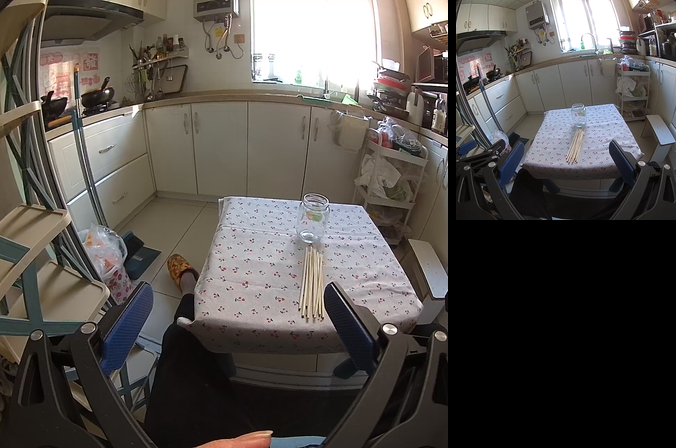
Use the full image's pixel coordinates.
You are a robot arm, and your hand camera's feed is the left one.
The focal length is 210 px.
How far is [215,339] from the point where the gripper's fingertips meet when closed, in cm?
30.1

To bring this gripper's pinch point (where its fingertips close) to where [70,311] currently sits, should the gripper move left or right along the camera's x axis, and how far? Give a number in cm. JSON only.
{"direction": "left", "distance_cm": 28.9}

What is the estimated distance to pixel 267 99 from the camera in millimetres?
1054

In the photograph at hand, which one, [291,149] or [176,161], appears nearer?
[291,149]

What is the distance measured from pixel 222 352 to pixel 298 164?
1.15 m

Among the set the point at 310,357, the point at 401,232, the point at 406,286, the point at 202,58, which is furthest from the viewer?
the point at 202,58

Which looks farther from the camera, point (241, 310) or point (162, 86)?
point (162, 86)

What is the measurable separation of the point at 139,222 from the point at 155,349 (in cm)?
93.6

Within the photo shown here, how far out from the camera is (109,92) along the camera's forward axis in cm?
110.9

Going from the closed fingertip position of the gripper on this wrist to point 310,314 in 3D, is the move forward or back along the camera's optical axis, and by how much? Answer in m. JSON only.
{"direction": "forward", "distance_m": 0.228}

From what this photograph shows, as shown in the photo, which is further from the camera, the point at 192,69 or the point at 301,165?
the point at 192,69

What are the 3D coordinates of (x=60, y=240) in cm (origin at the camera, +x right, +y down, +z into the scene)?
(-31.7, 3.2, 32.0)

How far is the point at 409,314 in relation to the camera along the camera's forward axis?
0.30 metres

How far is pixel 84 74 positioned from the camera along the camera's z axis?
1.09m

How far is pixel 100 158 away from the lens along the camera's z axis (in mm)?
1035

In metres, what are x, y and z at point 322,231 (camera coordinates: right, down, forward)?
(0.265, 0.021, 0.527)

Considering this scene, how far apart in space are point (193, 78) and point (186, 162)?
825 millimetres

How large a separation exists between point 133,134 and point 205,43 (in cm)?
101.8

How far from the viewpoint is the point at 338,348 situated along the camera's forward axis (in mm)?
329

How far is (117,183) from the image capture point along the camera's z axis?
1219mm

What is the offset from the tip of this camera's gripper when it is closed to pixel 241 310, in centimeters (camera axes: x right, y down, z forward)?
(2.3, 12.9, 24.9)

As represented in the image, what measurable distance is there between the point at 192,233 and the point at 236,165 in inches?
20.66

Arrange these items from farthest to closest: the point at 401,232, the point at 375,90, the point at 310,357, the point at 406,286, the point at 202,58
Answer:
1. the point at 202,58
2. the point at 375,90
3. the point at 401,232
4. the point at 310,357
5. the point at 406,286

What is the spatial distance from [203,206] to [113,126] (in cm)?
85.1

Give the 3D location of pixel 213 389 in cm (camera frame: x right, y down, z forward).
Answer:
(-2.5, 29.9, 29.9)

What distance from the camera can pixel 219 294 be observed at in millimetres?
413

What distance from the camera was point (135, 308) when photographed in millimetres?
91
